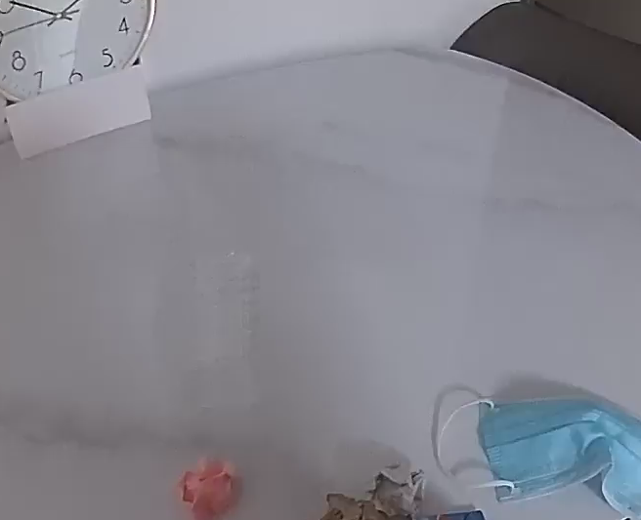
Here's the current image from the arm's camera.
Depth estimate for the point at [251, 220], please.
approximately 61.4 cm
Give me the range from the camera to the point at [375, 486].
approximately 37.2 cm
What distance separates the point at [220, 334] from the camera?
approximately 49.9 cm
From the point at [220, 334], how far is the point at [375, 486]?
approximately 19.5 cm
